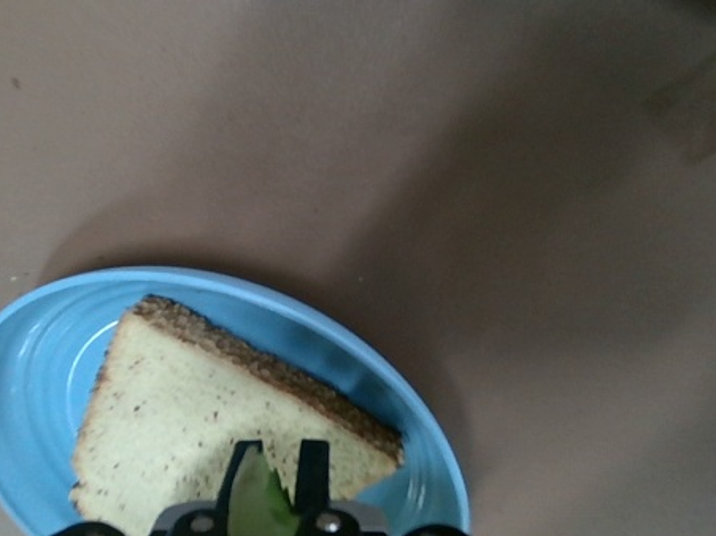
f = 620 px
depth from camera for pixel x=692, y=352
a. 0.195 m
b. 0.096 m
a
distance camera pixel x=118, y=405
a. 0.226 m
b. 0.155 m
a
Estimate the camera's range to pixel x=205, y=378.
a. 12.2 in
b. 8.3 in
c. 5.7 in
b
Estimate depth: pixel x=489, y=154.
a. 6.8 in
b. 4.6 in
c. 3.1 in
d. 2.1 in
a
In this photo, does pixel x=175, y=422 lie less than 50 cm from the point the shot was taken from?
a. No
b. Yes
b
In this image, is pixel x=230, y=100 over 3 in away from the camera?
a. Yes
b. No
a
